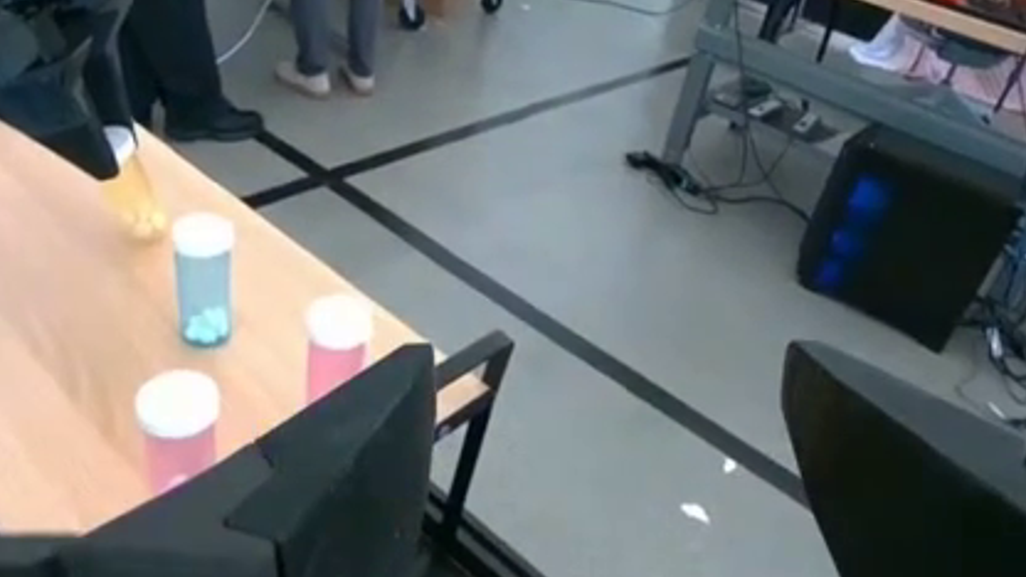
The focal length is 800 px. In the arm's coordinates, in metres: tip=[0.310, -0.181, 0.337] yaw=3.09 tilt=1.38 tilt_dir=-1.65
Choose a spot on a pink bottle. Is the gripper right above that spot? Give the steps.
Pink bottle: at (178, 395)
Going straight down, the gripper lands: below the image
Gap right in the image ≈ -0.114 m
Gap up in the image ≈ 0.125 m
Image right, in the arm's axes = (cos(yaw), sin(yaw)) = (cos(3.09), sin(3.09)) = (-0.999, 0.052)
Image up, in the arm's axes = (-sin(yaw), cos(yaw)) = (-0.052, -0.999)
Move = gap right × image right + gap up × image up = -0.114 × (-0.999, 0.052) + 0.125 × (-0.052, -0.999) = (0.107, -0.131) m
Target = tip + move = (0.310, -0.181) + (0.107, -0.131) = (0.417, -0.312) m
Length of the move = √(0.107² + (-0.131)²) = 0.169 m
Lined up (within 0.02 m)? 0.169 ≥ 0.02, so no
